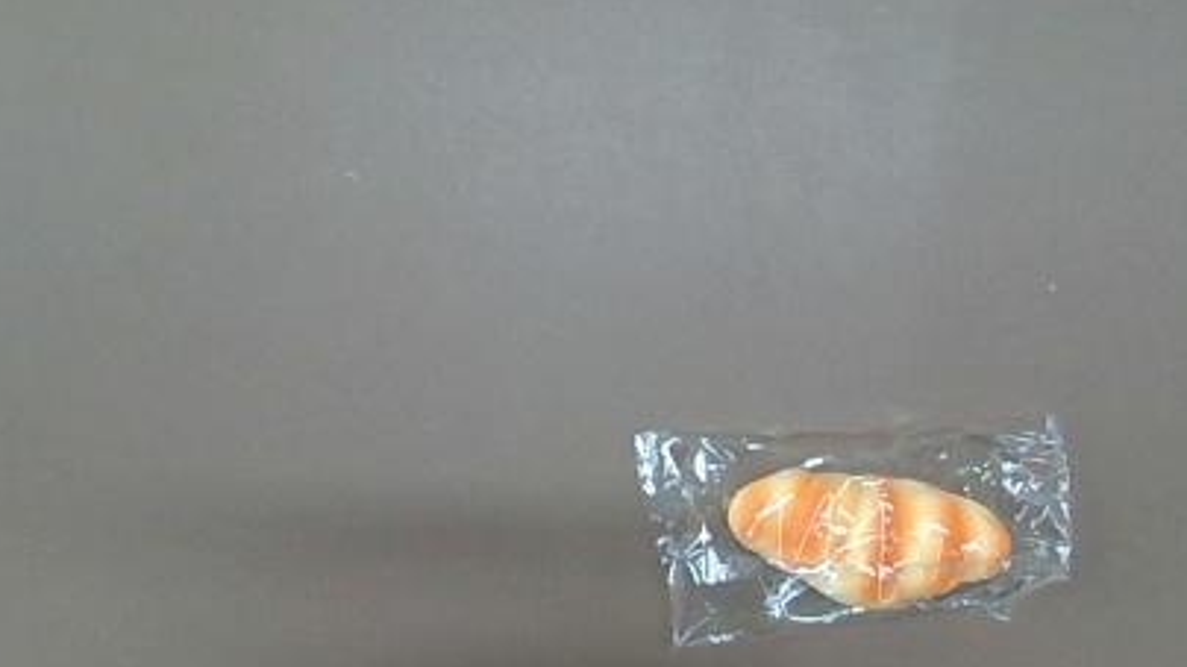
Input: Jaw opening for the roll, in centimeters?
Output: 6.1 cm
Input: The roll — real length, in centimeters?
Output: 13.1 cm
